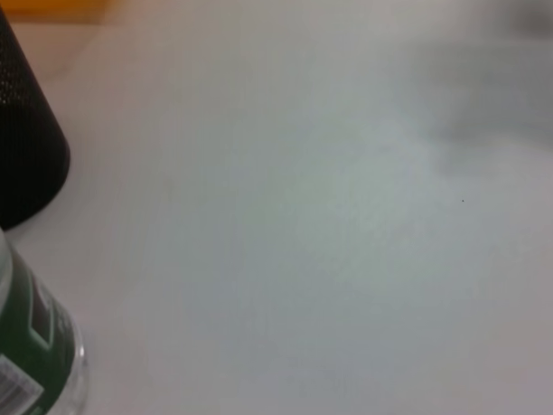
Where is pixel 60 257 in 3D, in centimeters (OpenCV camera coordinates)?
(-9.7, 2.2, 24.9)

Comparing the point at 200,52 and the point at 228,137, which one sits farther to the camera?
the point at 200,52

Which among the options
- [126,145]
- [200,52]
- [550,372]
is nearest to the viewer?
[550,372]

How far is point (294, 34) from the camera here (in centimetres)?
33.5

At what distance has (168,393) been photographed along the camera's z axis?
0.213 metres

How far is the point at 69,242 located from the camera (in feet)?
0.831

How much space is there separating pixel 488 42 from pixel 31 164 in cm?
25.9

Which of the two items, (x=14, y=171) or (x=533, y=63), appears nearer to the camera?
(x=14, y=171)

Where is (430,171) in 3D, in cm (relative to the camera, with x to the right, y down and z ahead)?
(7.6, -1.8, 27.3)

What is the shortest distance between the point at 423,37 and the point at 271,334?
0.207 metres

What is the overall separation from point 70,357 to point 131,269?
5.9cm

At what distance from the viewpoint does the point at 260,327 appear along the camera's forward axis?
22.7 centimetres

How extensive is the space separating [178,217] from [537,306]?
0.530 ft

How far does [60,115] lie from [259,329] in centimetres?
16.6

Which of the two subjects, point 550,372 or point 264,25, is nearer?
point 550,372

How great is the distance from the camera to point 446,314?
23.0 centimetres

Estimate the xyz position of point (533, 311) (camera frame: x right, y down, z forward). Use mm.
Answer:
(106, 43, 230)

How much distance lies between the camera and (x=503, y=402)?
8.24 inches

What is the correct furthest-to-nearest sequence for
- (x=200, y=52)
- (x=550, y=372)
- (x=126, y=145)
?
(x=200, y=52), (x=126, y=145), (x=550, y=372)

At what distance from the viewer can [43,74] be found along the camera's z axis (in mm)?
319

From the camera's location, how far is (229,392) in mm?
213

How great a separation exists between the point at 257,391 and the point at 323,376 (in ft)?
0.086

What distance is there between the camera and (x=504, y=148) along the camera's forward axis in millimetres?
280
